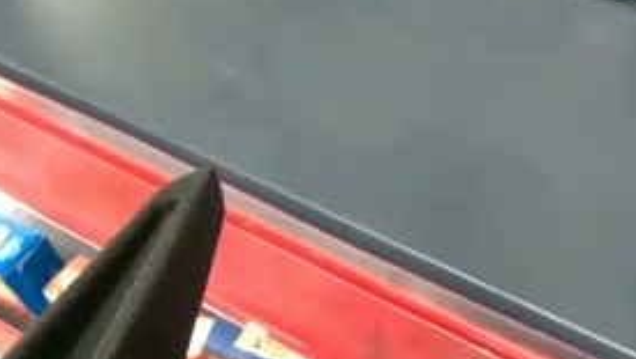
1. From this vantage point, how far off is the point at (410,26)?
~0.266 meters.
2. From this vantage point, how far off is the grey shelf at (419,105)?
~0.242 meters.
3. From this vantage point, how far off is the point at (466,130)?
~0.232 meters.
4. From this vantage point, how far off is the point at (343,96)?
~0.249 meters.
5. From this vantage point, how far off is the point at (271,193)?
~0.227 meters.
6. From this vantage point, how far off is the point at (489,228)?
~0.208 meters.
